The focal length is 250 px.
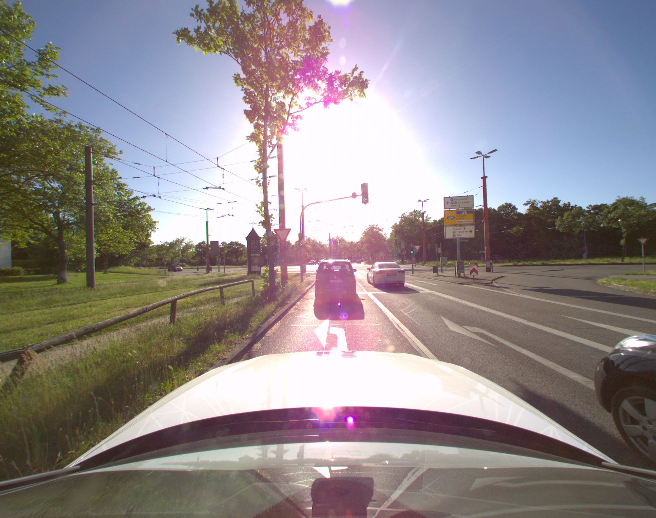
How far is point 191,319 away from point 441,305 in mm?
7122

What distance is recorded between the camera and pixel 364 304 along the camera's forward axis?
28.0 ft

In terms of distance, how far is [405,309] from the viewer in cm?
756

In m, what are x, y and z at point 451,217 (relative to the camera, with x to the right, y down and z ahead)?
(9.28, -3.12, 19.21)

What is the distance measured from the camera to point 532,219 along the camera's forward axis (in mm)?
59174

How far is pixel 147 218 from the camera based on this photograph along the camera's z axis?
2537cm

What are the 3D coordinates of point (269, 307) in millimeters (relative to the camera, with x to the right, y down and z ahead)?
(-1900, 1479, 7376)

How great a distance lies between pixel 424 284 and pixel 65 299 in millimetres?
17719

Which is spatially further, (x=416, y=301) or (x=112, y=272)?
(x=112, y=272)

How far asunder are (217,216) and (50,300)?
426 inches

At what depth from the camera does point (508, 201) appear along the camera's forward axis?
64.9 metres

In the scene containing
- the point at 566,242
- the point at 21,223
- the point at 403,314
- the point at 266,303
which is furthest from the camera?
the point at 566,242

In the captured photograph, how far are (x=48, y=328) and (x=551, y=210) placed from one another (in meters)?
76.9

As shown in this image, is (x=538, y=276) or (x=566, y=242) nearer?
(x=538, y=276)

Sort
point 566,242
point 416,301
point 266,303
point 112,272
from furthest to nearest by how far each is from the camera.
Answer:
point 566,242, point 112,272, point 416,301, point 266,303

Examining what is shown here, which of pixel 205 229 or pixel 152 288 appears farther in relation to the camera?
pixel 205 229

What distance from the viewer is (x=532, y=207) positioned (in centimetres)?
5885

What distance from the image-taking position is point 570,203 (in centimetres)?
5479

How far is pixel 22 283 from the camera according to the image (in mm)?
25799

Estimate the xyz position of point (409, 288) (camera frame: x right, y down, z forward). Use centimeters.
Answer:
(418, 164, 1333)

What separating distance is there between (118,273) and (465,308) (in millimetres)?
57962

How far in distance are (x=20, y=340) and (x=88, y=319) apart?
2.38 meters

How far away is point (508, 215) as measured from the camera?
6072cm
